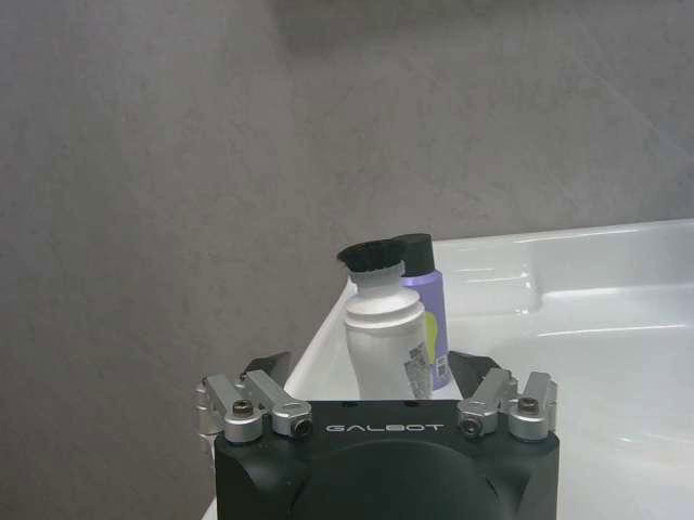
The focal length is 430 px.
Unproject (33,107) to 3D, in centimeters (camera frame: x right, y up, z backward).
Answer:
(-44.2, 22.1, -59.2)

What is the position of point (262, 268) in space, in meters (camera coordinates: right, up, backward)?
(-0.118, -0.004, -0.589)

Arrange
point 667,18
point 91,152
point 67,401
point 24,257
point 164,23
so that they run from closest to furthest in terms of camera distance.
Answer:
point 667,18, point 164,23, point 91,152, point 24,257, point 67,401

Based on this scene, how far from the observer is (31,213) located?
0.64 metres

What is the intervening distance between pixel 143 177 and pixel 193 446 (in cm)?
44.7

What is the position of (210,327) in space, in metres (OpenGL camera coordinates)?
(-0.205, -0.093, -0.634)

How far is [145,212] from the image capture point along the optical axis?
1.973 feet

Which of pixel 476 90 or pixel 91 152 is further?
pixel 91 152

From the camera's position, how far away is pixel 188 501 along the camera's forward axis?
0.75 m

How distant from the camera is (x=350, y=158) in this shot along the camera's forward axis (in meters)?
0.52

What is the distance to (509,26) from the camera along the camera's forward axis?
0.45 meters

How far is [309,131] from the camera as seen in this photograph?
524mm

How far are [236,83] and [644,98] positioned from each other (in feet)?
1.51

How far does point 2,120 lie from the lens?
0.61 m

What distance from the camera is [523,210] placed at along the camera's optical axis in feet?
1.64

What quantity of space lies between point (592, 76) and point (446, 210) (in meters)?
0.21

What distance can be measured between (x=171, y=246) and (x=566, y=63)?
544mm

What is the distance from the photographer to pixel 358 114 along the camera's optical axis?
0.51 meters

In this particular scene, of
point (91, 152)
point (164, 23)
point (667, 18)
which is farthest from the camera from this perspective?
point (91, 152)

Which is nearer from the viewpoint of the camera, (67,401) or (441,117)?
(441,117)

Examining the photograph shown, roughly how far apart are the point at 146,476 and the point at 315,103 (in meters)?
0.70

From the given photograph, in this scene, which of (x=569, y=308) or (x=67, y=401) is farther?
(x=67, y=401)

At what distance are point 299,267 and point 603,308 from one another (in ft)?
1.19
